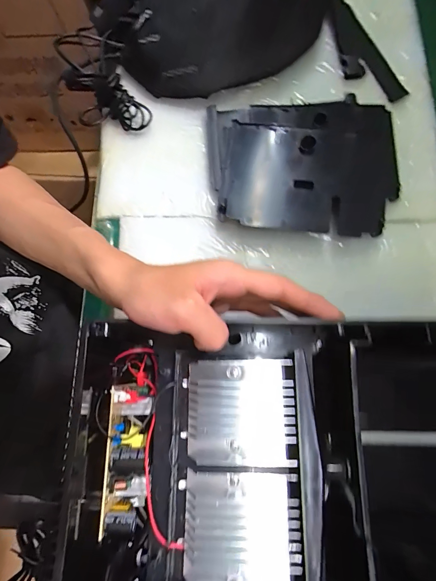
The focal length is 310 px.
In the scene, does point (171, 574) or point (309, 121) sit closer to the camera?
point (171, 574)

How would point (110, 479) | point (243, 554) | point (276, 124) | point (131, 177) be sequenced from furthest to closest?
point (131, 177) → point (276, 124) → point (110, 479) → point (243, 554)

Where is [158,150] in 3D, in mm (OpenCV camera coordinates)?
(-76, -179, 401)

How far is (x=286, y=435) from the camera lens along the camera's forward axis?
8.24 inches

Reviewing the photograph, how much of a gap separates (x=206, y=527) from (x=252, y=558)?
0.106 ft

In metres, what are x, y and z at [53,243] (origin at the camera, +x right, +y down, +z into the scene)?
(-0.131, -0.037, 0.248)

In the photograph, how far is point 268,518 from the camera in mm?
199

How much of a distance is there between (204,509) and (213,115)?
0.407 metres

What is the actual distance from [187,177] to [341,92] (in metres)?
0.226

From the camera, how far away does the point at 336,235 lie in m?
0.345

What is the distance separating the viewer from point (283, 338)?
0.816ft

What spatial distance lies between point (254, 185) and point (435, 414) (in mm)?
338

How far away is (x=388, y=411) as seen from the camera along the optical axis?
1.257ft

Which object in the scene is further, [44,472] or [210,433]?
[44,472]

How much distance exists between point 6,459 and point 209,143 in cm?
43.9

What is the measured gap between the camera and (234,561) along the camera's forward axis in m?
0.194

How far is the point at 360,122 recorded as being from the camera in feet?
1.189

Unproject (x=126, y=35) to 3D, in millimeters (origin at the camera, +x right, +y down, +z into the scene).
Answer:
(-119, -332, 408)

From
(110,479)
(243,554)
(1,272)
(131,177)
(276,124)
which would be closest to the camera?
(243,554)

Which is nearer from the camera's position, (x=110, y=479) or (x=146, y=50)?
(x=110, y=479)

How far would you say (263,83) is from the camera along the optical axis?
1.343 feet

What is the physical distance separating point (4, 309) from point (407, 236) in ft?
1.431

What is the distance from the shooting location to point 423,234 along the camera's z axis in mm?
359
